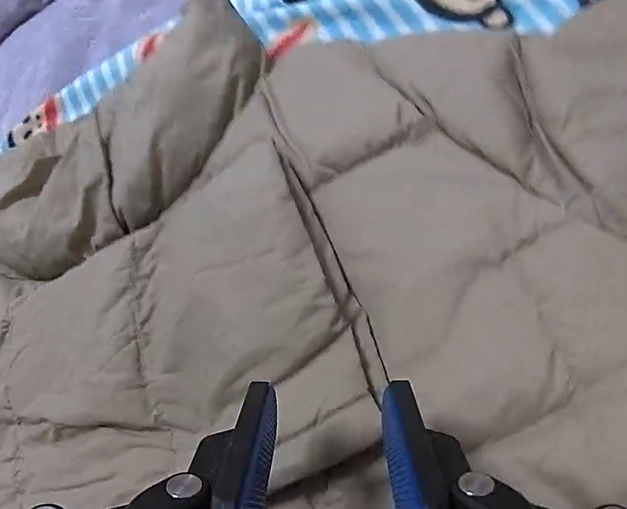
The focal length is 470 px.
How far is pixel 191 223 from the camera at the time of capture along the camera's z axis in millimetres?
208

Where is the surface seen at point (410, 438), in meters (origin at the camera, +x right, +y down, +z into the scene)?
(0.021, 0.039, 0.092)

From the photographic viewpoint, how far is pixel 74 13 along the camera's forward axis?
473 millimetres

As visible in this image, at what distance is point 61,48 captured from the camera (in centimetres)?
43.2

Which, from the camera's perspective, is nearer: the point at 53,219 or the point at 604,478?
the point at 604,478

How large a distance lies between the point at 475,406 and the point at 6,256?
10.87 inches

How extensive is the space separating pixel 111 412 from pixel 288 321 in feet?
0.303

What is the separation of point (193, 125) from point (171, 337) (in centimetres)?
11.0

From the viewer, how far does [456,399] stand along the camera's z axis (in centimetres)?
14.3

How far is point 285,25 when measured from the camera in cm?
29.7

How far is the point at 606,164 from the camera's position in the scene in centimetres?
14.5

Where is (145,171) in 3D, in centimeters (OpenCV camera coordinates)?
(-8.9, -4.5, 23.4)

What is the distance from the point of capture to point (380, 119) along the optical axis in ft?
0.655

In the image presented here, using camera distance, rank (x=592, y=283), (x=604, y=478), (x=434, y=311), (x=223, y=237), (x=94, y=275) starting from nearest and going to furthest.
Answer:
(x=604, y=478) → (x=592, y=283) → (x=434, y=311) → (x=223, y=237) → (x=94, y=275)

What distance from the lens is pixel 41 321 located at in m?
0.220

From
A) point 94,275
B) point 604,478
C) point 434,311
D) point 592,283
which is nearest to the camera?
point 604,478

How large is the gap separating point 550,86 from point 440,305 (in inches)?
4.00

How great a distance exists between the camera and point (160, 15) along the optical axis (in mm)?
404

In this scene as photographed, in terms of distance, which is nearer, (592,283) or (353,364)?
(592,283)

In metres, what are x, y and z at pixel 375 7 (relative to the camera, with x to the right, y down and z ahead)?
(0.038, -0.159, 0.267)

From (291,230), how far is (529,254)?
3.55 inches

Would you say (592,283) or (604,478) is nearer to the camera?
(604,478)

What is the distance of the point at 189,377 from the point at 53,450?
88 mm
